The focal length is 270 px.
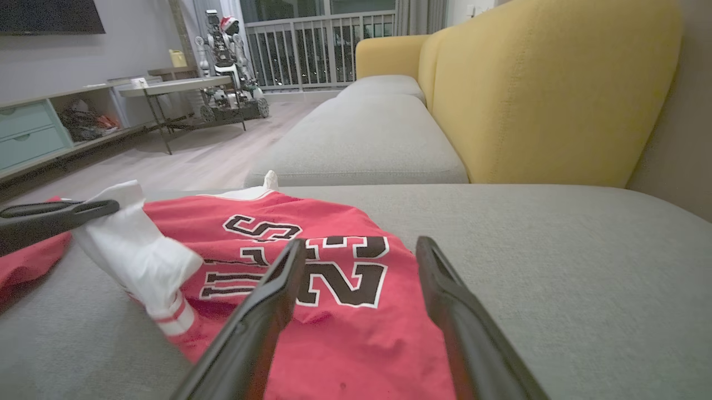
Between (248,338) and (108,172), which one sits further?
(108,172)

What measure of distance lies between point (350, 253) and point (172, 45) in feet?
12.556

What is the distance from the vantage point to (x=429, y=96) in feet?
5.229

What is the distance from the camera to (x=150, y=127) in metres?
2.643

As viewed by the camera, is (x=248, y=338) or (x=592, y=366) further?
(x=592, y=366)

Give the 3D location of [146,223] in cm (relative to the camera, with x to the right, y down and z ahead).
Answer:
(-17.1, 0.0, 21.9)

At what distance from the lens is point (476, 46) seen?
663 millimetres

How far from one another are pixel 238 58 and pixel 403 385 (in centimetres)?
327.0

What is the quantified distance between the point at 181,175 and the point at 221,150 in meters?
0.461

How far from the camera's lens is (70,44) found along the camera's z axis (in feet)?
6.321

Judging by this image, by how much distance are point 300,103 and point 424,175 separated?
348.0 centimetres

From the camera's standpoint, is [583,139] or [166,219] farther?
[583,139]

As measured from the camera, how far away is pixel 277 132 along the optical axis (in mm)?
2378

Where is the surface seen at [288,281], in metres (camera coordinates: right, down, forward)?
(-0.022, 0.019, 0.088)

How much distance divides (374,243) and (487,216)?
7.67 inches

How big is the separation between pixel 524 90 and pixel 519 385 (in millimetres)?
580

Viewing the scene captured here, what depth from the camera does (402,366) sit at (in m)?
0.181

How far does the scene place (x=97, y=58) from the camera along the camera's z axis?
2138 mm

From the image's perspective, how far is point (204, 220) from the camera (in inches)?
10.25

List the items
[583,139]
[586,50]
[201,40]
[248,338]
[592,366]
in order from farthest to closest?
[201,40]
[583,139]
[586,50]
[592,366]
[248,338]

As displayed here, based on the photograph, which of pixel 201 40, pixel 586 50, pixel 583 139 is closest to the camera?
pixel 586 50

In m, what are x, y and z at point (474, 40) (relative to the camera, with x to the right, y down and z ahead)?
(0.310, -0.482, 0.708)

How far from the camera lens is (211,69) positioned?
261.5 centimetres
